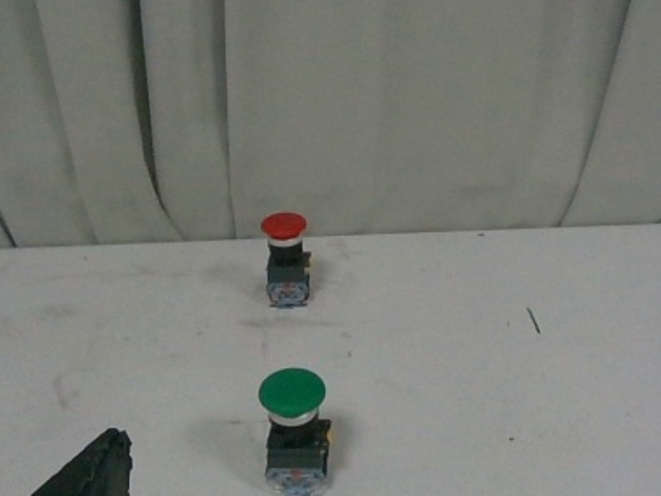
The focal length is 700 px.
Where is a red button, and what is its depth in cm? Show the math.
Location: (285, 224)
Edges: (261, 227), (305, 227)
Apparent size = 305 - 261 = 44 px
Real size ≈ 3.6 cm
Depth = focal length × real size / apparent size = 700 × 3.6 / 44 = 57.3 cm
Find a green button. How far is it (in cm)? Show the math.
Location: (292, 393)
Edges: (259, 393), (324, 393)
Apparent size = 324 - 259 = 65 px
Real size ≈ 3.7 cm
Depth = focal length × real size / apparent size = 700 × 3.7 / 65 = 39.8 cm
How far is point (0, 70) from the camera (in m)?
0.60
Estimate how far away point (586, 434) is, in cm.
46.8
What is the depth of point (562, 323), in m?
0.58
